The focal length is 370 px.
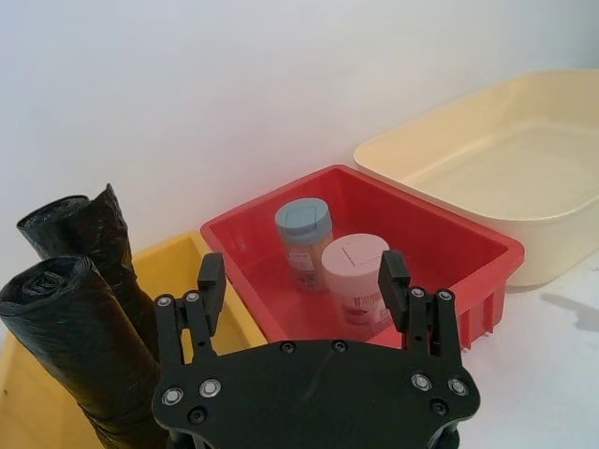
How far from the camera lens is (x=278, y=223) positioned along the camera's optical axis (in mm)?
332

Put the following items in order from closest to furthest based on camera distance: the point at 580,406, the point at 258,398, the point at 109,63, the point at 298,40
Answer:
1. the point at 258,398
2. the point at 580,406
3. the point at 109,63
4. the point at 298,40

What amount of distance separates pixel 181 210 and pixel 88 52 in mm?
179

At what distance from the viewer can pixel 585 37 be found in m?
0.657

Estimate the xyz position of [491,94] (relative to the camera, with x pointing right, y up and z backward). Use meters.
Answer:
(0.290, 0.197, -0.549)

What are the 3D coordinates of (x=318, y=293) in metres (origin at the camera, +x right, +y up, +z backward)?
(0.020, -0.067, -0.367)

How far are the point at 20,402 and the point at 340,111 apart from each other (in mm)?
442

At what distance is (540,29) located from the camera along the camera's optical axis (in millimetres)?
596

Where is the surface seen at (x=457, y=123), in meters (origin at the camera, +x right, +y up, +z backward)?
(0.230, 0.150, -0.532)

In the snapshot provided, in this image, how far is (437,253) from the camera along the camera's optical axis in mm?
328

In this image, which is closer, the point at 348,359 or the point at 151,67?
the point at 348,359

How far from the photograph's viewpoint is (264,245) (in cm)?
43.1

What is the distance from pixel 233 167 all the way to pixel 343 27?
0.713 feet

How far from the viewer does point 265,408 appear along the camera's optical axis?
96mm

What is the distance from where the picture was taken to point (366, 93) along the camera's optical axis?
49.1cm

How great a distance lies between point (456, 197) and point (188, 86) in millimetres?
349

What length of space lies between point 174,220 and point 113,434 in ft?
0.838

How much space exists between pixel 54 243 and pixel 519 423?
0.328 m

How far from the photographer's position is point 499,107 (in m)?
0.557

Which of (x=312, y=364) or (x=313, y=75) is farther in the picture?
(x=313, y=75)

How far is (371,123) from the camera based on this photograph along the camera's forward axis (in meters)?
0.512

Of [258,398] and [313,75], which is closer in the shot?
[258,398]

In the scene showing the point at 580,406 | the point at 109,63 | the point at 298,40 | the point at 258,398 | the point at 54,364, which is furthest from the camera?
the point at 298,40
